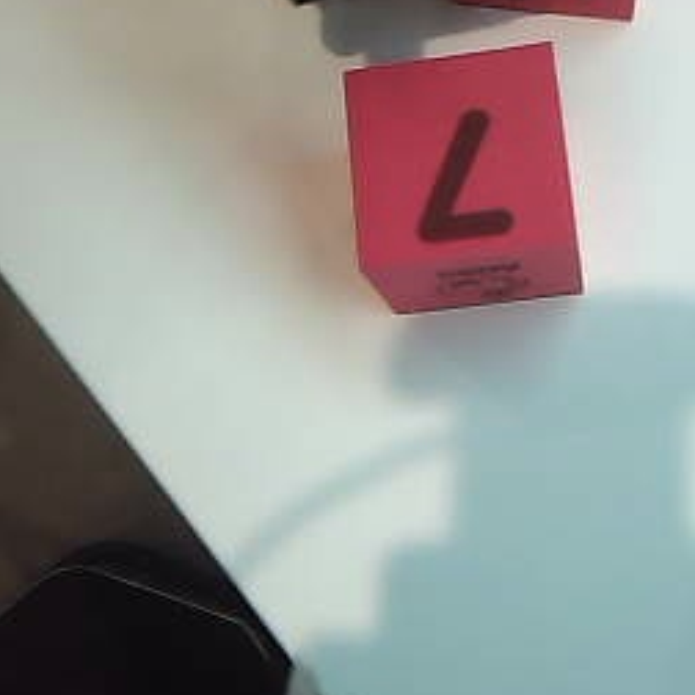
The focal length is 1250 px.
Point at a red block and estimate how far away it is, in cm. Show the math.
Pixel: (456, 136)
Endpoints: (444, 58), (474, 301)
Span in pixels = √((474 − 444)² + (301 − 58)²) = 245 px
Physical span ≈ 6.1 cm
Depth = focal length × physical span / span in pixels = 1250 × 6.1 / 245 = 31.1 cm
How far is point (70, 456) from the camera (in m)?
1.124
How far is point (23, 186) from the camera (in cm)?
35.8
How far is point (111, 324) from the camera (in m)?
0.345
